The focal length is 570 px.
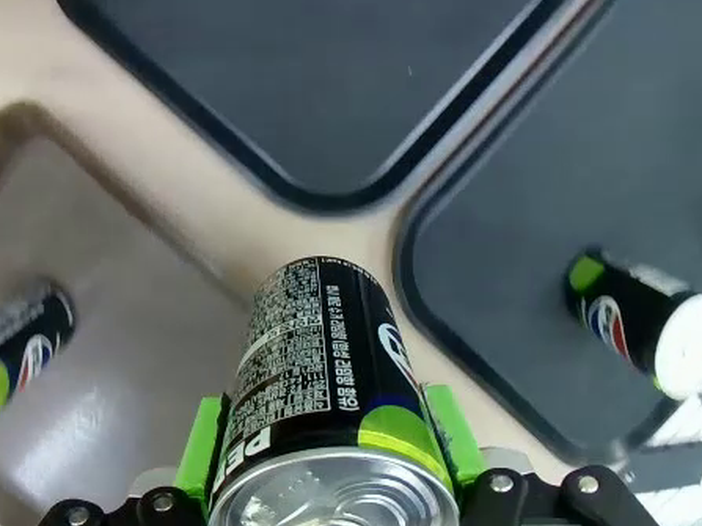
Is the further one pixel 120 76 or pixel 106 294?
pixel 106 294

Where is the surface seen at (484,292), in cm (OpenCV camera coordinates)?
(8.4, 1.9, 35.3)

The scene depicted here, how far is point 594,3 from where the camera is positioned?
311mm

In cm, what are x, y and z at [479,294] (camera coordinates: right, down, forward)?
(8.1, 2.0, 35.3)

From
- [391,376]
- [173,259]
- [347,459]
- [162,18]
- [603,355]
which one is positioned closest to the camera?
[347,459]

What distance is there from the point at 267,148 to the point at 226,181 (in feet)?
0.102

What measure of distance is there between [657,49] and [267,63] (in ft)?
0.831

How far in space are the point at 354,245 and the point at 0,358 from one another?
8.18 inches

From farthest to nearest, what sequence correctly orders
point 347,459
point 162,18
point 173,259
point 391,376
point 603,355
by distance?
point 603,355 > point 173,259 > point 162,18 > point 391,376 > point 347,459

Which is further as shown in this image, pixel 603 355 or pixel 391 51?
pixel 603 355

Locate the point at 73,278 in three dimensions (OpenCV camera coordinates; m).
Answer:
(-0.174, 0.011, 0.329)

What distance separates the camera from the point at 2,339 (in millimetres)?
245

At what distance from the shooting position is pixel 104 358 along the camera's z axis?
1.128ft

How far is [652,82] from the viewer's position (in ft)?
1.072

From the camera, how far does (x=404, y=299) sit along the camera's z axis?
0.344 m

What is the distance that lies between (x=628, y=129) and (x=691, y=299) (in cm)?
13.8

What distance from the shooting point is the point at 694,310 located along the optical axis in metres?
0.244

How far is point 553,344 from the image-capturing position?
1.202 feet

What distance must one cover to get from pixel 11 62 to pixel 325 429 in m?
0.319

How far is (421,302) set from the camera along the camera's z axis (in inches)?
13.76

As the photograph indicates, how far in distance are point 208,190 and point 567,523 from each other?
277 mm

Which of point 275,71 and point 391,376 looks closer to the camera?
point 391,376

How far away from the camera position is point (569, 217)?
345 mm
